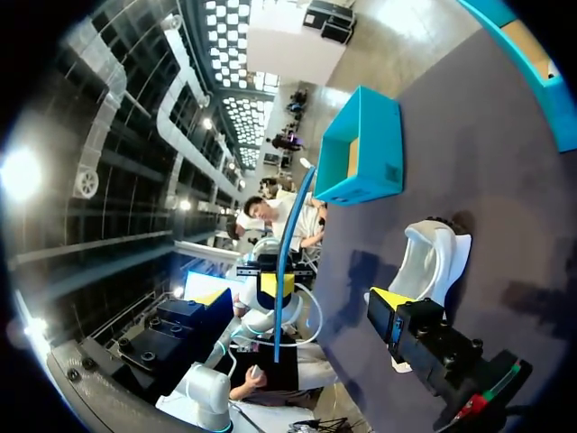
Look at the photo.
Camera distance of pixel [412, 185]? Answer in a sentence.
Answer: I'd say 0.40m.
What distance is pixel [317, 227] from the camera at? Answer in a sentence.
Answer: The camera is 1.60m from pixel [317, 227].
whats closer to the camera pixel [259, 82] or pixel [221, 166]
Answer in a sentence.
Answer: Pixel [259, 82] is nearer.
